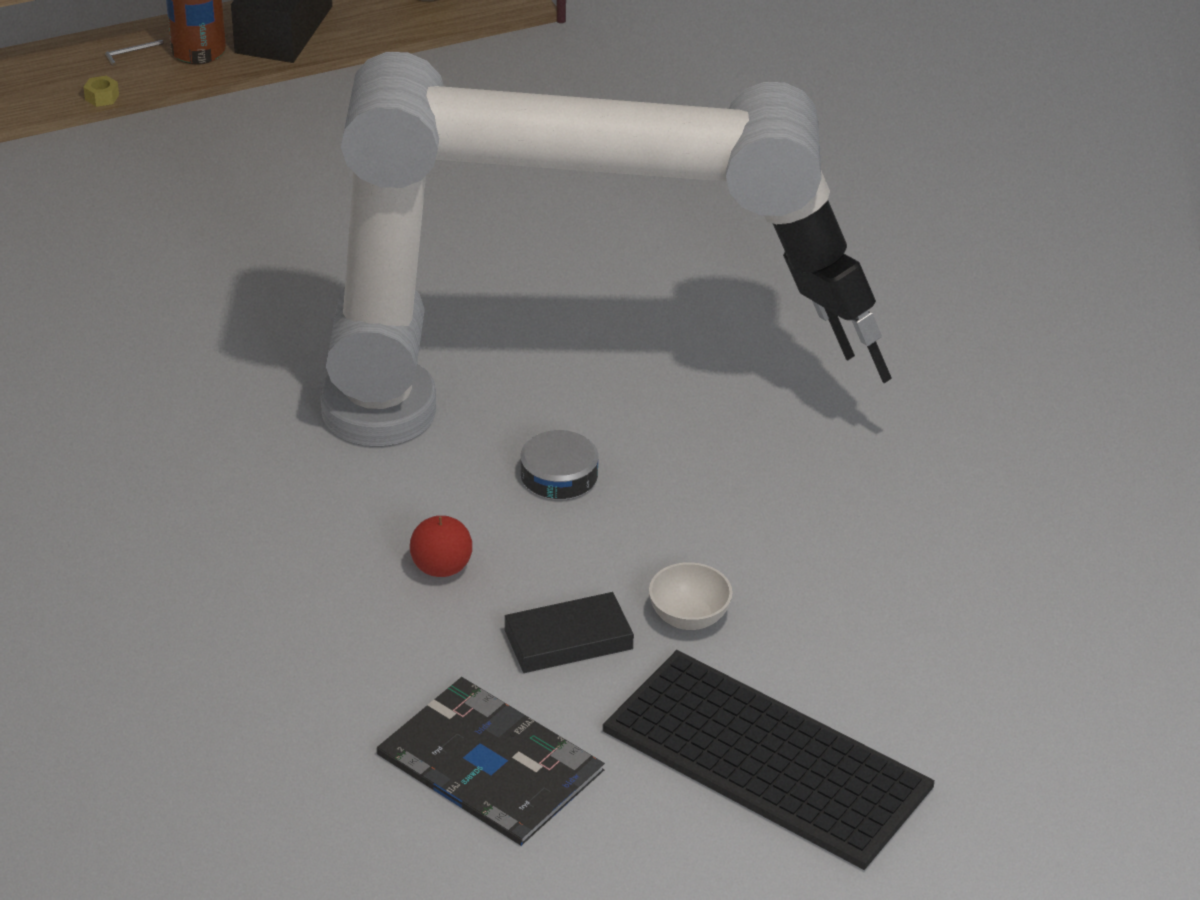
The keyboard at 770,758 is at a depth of 8.4 feet.
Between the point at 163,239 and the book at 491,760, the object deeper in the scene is the point at 163,239.
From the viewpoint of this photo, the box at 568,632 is 8.8 feet away.
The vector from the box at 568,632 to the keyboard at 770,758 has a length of 0.8 feet.
